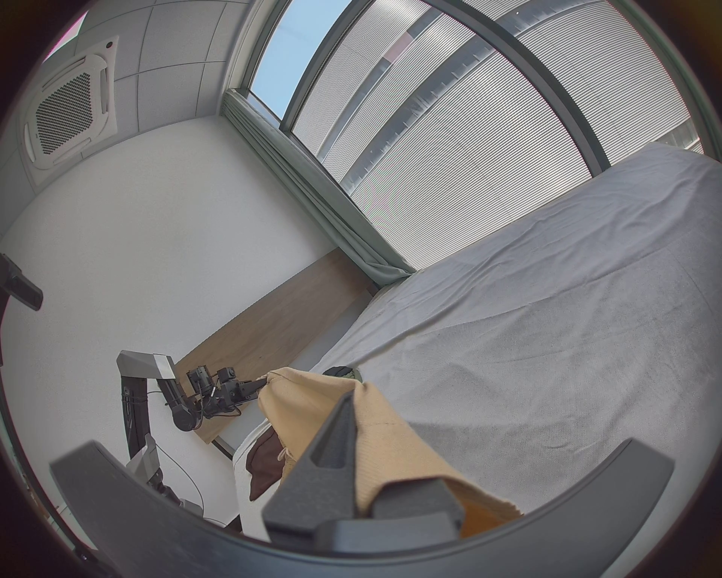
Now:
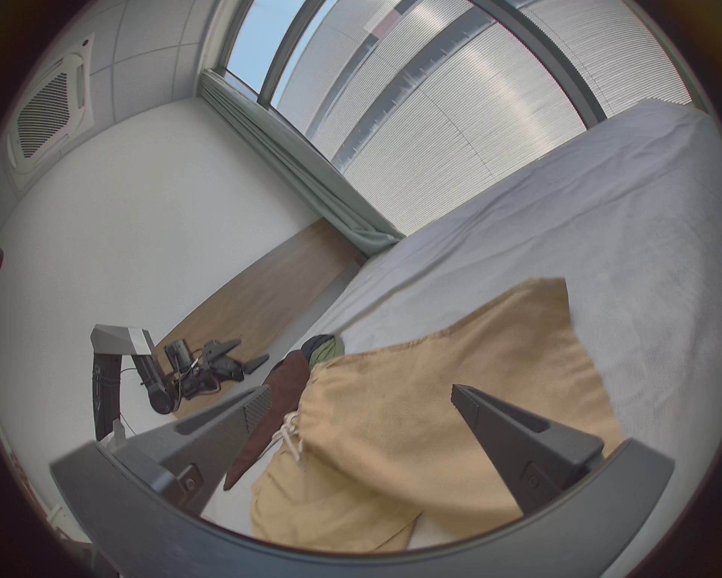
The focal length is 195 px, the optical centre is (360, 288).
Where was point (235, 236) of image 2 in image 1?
[256, 262]
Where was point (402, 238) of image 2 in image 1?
[412, 273]
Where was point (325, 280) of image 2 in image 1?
[338, 308]
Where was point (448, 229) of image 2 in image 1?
[456, 274]
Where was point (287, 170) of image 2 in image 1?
[306, 201]
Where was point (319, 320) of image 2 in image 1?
[335, 348]
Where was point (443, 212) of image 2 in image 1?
[451, 250]
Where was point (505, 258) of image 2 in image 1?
[499, 322]
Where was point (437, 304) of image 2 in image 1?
[443, 354]
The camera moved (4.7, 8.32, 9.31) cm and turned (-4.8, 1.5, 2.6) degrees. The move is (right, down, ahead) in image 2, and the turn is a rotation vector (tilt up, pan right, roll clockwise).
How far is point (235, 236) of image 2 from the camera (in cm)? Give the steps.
Same point in image 1: (256, 262)
Lens distortion: too large to triangulate
Depth ≈ 103.4 cm
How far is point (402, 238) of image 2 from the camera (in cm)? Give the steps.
Same point in image 1: (412, 273)
Lens distortion: small
Corrected for the turn = (412, 273) rotated by (4.8, -1.5, -2.6) degrees = (406, 254)
Parallax in y = 254 − 238 = 16 px
Pixels from centre = 254 − 288 = -34 px
Depth = (focal length × move down − pixels from centre × move ahead) ÷ parallax = (195 × 8.32 − (-34) × 9.31) ÷ 16 = (1622.4 − (-316.54)) ÷ 16 = 1938.94 ÷ 16 = 121.2 cm
